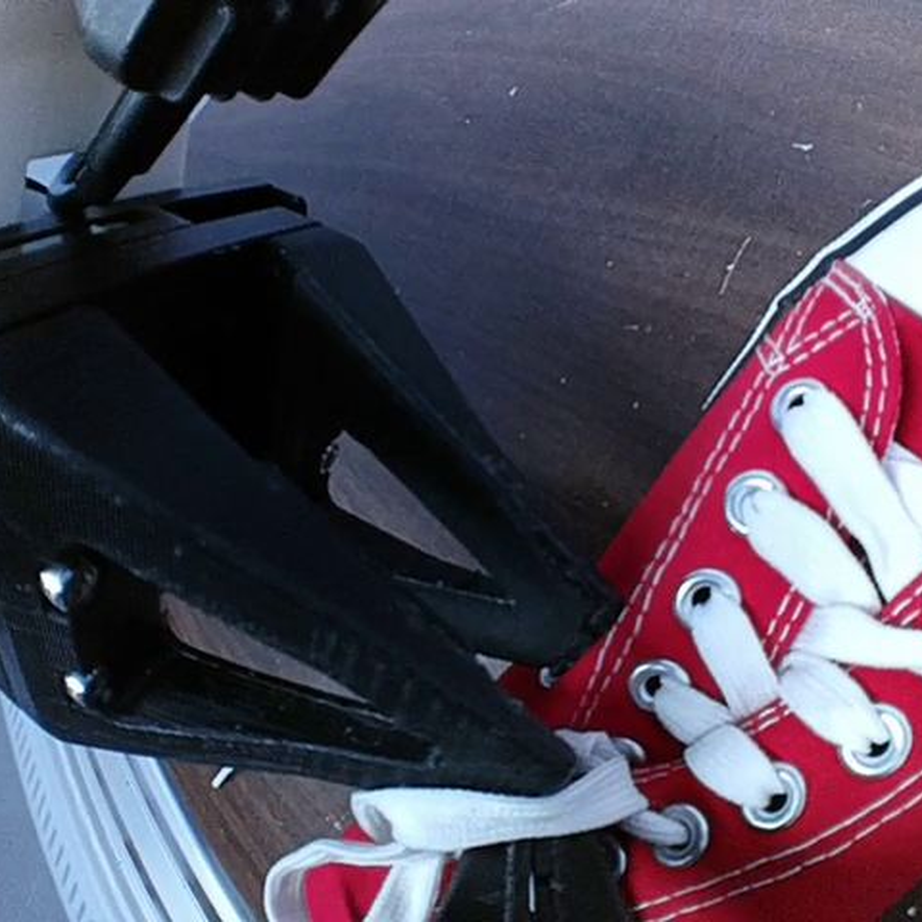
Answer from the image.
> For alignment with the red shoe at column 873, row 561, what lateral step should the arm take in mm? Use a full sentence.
Compared with the fingertips, the red shoe sits off to the side by 47 mm right.
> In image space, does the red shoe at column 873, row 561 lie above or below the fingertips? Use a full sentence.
The red shoe at column 873, row 561 appears above the fingertips in the frame.
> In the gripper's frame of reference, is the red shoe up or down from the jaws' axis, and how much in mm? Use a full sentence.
The up/down move of the end effector in its own frame that lines it up with the red shoe is 41 mm up.
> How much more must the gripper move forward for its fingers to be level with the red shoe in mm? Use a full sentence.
Along the gripper's pointing direction, the red shoe lies ahead of the fingertips by 7 mm.
